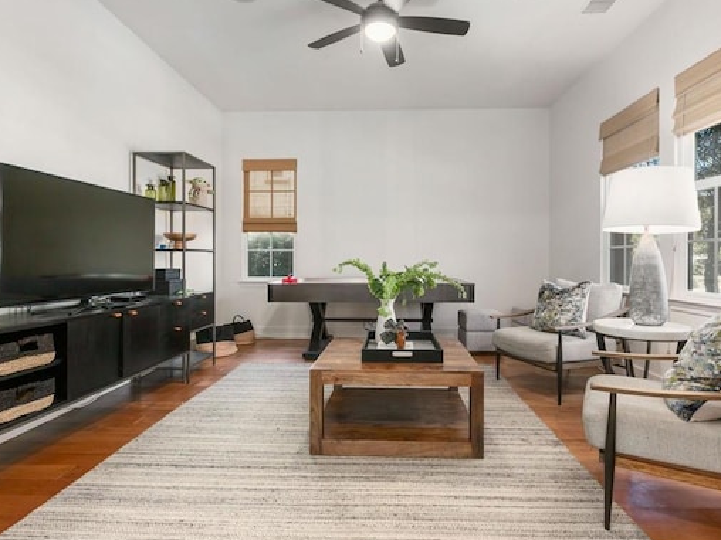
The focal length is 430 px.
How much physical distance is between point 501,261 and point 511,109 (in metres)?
1.93

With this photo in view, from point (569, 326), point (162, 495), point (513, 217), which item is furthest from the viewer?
point (513, 217)

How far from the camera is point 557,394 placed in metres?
3.17

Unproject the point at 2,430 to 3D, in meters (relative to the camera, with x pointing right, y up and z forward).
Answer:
(-1.60, -0.72, 1.99)

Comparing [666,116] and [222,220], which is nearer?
[666,116]

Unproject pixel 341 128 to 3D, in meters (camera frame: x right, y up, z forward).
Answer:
(-0.24, 1.82, 5.54)

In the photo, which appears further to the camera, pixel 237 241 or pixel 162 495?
pixel 237 241

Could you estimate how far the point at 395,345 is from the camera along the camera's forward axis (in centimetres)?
251

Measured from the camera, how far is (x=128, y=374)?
2.84 meters

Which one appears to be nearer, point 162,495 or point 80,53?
point 162,495

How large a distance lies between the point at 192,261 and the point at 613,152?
4.38 metres

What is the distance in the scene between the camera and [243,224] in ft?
18.6

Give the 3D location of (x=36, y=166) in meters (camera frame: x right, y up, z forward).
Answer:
(-1.99, 0.64, 2.72)

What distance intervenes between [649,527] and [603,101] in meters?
3.75

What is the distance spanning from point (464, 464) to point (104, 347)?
86.0 inches

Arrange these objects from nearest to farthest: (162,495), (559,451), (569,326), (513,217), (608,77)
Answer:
(162,495), (559,451), (569,326), (608,77), (513,217)

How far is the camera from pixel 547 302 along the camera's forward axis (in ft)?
11.3

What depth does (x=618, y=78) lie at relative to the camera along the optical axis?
375 cm

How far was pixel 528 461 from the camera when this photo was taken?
2.14 m

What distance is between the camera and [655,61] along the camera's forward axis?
324 centimetres

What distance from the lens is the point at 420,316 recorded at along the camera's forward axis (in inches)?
203

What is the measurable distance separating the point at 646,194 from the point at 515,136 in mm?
3298

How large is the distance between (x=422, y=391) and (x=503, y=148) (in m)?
3.75
